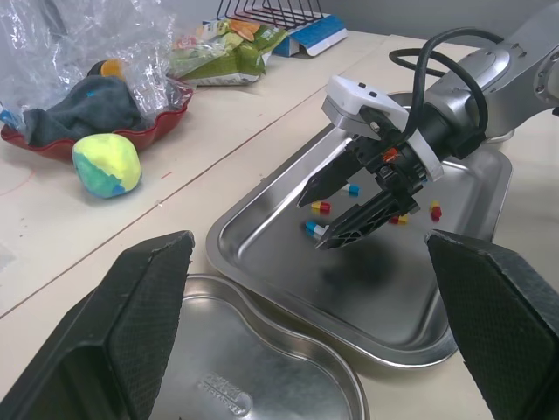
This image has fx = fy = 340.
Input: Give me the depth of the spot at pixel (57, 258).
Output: 30.6cm
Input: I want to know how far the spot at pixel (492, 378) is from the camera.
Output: 6.9cm
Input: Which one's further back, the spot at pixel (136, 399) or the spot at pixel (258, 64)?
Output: The spot at pixel (258, 64)
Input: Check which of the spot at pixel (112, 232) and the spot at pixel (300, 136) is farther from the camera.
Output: The spot at pixel (300, 136)
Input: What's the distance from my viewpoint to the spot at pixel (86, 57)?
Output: 48.0cm
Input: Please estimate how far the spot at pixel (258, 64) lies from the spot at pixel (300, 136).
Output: 17.3cm
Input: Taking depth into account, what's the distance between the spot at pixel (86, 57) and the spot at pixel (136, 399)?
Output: 54.7cm
